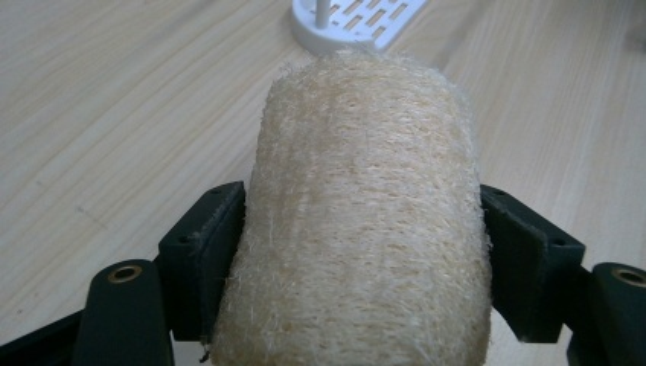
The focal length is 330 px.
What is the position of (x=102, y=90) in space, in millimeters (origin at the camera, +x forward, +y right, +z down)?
(183, -123, -51)

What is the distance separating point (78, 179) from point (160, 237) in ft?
0.174

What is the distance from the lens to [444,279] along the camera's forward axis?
0.062 m

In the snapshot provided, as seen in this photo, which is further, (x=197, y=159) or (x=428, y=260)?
(x=197, y=159)

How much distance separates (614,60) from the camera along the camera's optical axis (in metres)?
0.220

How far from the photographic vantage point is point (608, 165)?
17.8 centimetres

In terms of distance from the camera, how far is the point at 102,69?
0.623 feet

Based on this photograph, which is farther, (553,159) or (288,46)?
(288,46)

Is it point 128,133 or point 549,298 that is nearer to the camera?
point 549,298

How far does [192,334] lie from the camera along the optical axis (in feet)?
0.223

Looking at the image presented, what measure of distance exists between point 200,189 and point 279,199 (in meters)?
0.099

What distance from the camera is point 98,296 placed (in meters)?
0.058

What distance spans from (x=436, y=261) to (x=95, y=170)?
165mm

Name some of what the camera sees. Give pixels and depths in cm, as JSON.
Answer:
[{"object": "loofah sponge", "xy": [358, 221], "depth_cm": 6.3}, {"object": "white rack", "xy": [358, 19], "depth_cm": 22.0}]

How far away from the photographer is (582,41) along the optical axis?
227 mm

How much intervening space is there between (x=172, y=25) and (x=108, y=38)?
3.9 cm

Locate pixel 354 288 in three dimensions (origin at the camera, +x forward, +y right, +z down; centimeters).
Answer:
(5.7, 0.5, 1.8)

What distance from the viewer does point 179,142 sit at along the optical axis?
0.169 meters
